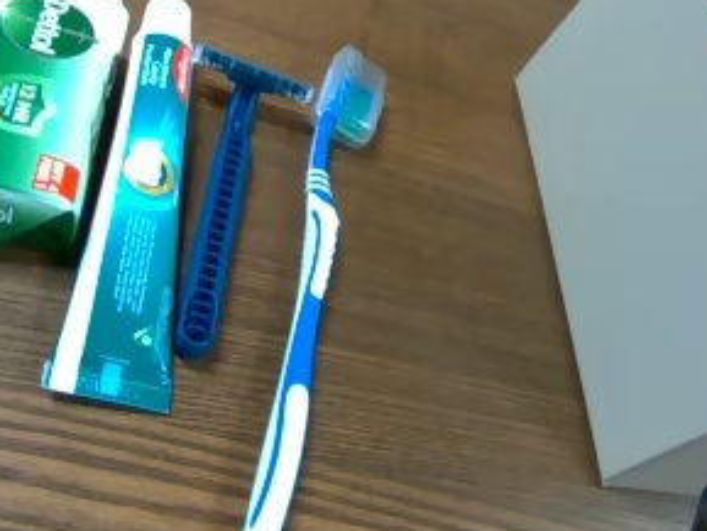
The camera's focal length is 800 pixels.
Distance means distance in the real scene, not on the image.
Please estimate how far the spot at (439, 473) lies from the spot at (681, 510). roughly 9 centimetres
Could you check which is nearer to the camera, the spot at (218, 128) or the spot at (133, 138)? the spot at (133, 138)
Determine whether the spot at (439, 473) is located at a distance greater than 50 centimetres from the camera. no
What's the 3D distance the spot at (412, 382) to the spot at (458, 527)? roughly 5 centimetres
